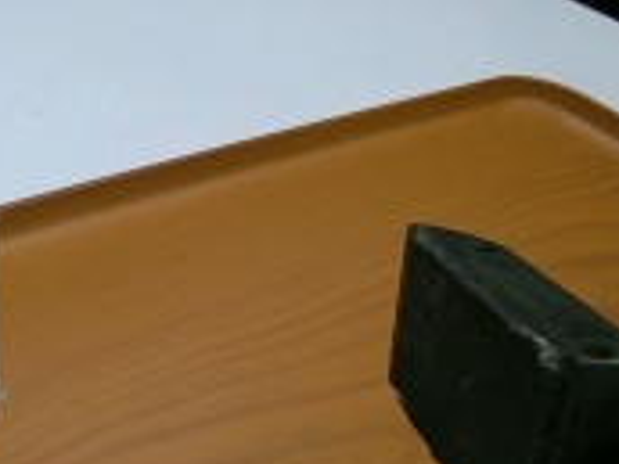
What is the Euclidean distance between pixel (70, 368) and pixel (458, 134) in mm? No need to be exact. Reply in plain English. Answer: I get 248 millimetres.
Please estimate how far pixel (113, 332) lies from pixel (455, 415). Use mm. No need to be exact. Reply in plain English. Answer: Looks like 171 millimetres.
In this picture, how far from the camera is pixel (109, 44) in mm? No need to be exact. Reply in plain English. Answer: Somewhere near 414 millimetres.
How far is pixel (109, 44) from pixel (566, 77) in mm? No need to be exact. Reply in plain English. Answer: The distance is about 270 millimetres.
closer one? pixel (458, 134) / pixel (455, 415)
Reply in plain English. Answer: Looks like pixel (455, 415).
